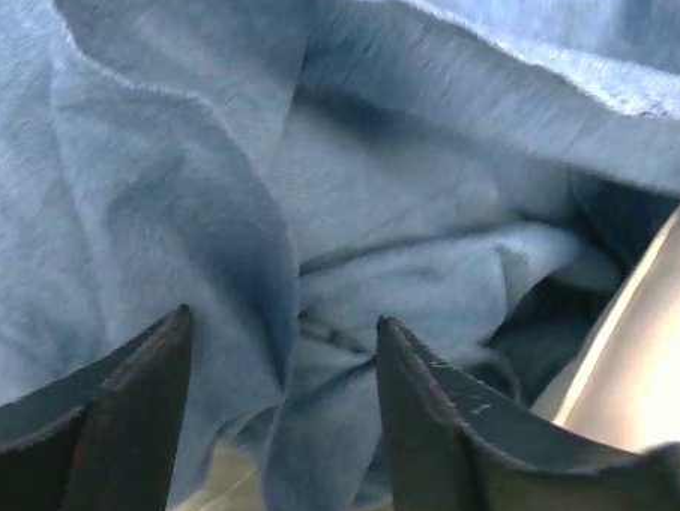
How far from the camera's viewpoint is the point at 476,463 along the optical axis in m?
0.06

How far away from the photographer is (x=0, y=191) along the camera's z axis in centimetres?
13.3

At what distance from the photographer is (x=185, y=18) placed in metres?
0.14

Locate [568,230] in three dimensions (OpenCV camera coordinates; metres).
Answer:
(0.087, -0.010, 0.230)

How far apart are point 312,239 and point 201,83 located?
61 mm

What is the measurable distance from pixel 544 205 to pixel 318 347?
4.00 inches

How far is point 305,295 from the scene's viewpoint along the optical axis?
0.19 meters

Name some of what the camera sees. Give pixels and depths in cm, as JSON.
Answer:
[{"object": "pillowcase", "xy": [203, 117], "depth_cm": 14.3}]

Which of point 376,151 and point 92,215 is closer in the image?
point 92,215

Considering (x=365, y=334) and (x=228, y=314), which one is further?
(x=365, y=334)

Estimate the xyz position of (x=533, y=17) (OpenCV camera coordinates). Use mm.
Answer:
(71, -87, 218)

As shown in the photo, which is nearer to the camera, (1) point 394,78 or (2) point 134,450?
(2) point 134,450

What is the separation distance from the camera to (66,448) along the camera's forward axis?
7.0cm

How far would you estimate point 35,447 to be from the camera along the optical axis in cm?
6.3

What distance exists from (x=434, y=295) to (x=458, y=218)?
29 mm

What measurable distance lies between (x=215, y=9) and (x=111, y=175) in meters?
0.05

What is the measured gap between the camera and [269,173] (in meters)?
0.17

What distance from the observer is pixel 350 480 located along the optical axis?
0.680 feet
